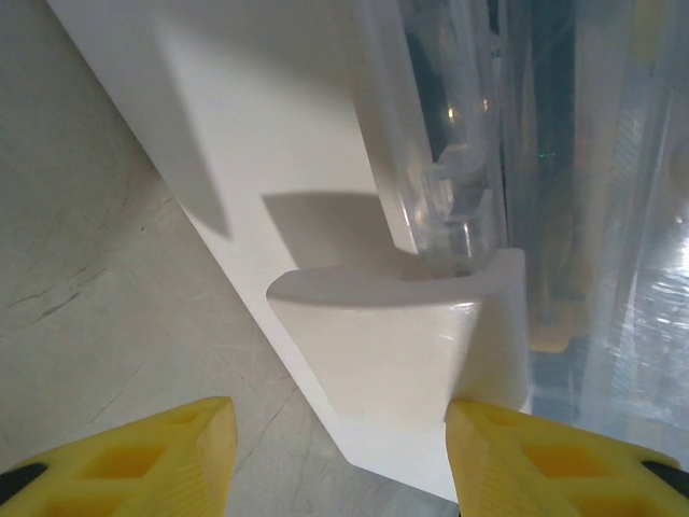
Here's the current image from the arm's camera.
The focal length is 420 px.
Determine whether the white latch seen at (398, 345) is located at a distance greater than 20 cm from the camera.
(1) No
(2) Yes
1
